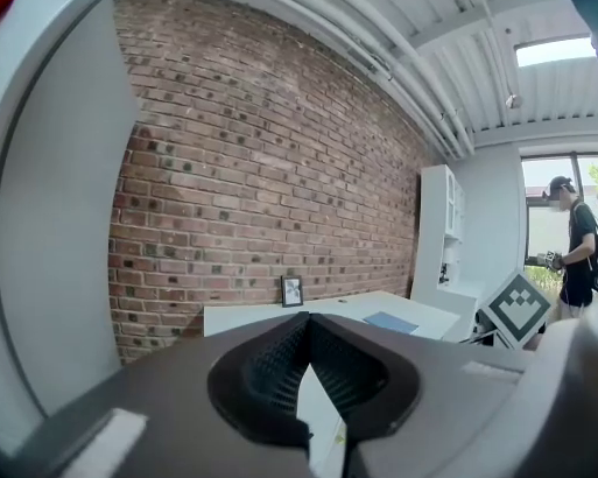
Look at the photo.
Q: Which object has the greater depth, the point at (264, 220) or the point at (402, 292)?
A: point at (402, 292)
Q: I'd like to know the distance between the point at (413, 273) and the point at (264, 220). [cm]
A: 161
Q: Guess how far the point at (393, 219) is from the lens. [cm]
A: 132
Q: Report the depth value at the point at (361, 220). [cm]
A: 112
